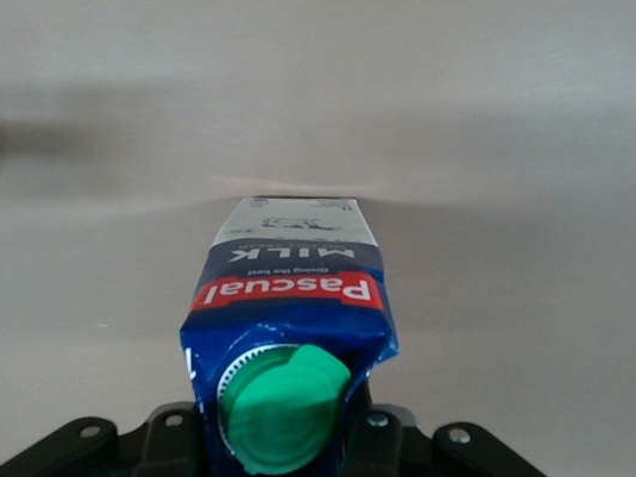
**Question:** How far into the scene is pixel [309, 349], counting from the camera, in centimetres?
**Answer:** Approx. 11.5cm

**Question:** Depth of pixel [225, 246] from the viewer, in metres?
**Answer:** Approx. 0.176m

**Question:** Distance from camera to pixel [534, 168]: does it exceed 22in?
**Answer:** No

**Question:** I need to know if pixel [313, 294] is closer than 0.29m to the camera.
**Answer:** Yes

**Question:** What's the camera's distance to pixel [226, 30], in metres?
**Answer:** Approx. 0.280m

